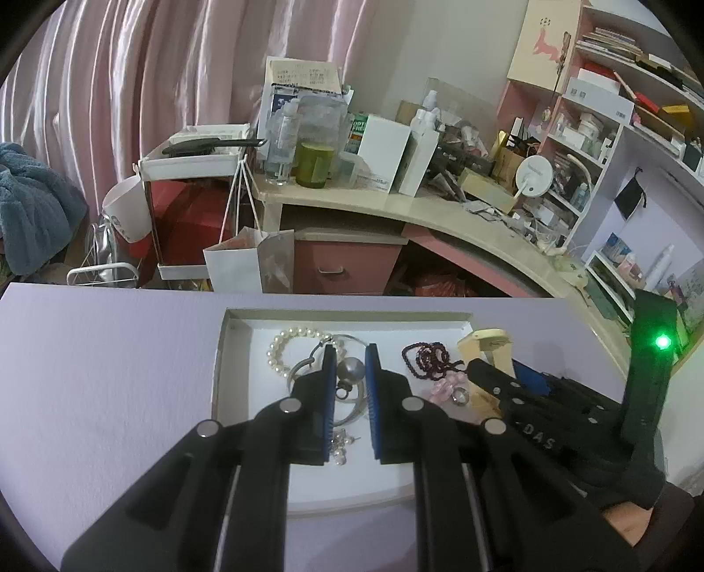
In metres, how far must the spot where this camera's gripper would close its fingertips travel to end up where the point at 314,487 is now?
0.129

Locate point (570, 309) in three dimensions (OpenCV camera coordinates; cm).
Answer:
(51.8, 5.2, 48.1)

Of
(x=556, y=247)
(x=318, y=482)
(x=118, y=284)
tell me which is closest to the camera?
(x=318, y=482)

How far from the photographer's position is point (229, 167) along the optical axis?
42.0cm

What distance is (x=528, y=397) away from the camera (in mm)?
130

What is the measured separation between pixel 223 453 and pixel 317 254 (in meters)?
0.624

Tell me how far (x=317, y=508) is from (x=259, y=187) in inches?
21.55

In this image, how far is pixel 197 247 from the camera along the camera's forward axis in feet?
1.691

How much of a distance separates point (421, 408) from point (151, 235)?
615mm

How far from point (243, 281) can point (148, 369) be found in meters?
0.336

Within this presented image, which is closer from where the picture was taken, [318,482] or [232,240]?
[318,482]

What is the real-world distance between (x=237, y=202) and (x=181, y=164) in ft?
0.461

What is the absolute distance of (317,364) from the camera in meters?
0.251

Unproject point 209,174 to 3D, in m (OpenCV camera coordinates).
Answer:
(-0.258, -0.208, 0.414)

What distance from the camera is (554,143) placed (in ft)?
2.279

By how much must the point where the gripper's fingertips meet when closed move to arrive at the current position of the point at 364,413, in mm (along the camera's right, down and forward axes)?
(13, 79, 97)

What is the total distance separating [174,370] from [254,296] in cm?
12.7

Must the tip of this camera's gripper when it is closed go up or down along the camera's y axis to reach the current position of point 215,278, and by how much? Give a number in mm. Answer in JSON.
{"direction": "up", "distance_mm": 54}

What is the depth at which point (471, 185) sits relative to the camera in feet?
2.643

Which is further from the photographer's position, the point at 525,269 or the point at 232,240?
the point at 525,269

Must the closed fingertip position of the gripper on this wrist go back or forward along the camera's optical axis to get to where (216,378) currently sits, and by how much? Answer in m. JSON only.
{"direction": "forward", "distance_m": 0.061}

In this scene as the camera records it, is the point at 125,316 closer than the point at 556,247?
Yes

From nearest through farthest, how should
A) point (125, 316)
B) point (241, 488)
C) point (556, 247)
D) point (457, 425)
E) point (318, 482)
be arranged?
1. point (241, 488)
2. point (457, 425)
3. point (318, 482)
4. point (125, 316)
5. point (556, 247)

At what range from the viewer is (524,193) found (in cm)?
79.5

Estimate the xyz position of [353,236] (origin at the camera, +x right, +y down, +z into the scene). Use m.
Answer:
(0.005, -0.126, 0.663)

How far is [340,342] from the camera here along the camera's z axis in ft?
0.914

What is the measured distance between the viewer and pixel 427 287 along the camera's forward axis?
39.98 inches
